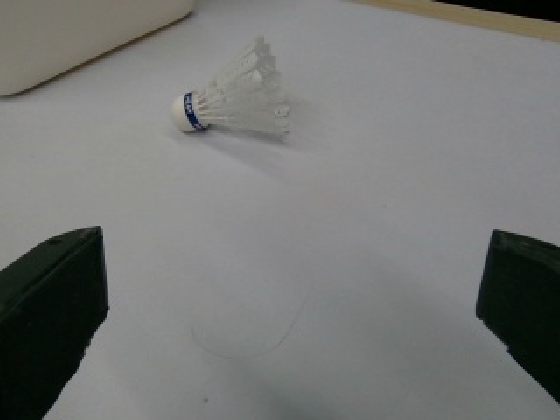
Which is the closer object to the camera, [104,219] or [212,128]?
[104,219]

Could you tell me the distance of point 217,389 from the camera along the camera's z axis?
0.489 ft

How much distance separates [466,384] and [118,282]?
15.9 centimetres

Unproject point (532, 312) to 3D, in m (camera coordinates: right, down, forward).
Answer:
(0.047, 0.019, 0.074)

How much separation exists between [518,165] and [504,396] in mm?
136

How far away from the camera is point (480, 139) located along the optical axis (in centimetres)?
24.6

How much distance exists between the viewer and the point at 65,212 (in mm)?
221

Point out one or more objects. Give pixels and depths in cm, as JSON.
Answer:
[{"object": "shuttlecock", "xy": [233, 98], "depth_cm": 23.4}]

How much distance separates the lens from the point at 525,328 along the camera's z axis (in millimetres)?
76

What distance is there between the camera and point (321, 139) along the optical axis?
0.254m

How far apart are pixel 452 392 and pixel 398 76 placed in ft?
0.780

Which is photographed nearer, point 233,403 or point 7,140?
point 233,403

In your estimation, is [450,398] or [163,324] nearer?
[450,398]

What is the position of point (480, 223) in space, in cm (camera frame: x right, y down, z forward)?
(10.0, 0.7, 19.8)

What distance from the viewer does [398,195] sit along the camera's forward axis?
214mm

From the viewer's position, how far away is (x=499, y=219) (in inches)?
7.79

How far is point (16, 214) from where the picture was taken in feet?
0.731

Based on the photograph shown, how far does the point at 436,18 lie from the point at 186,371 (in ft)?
1.280
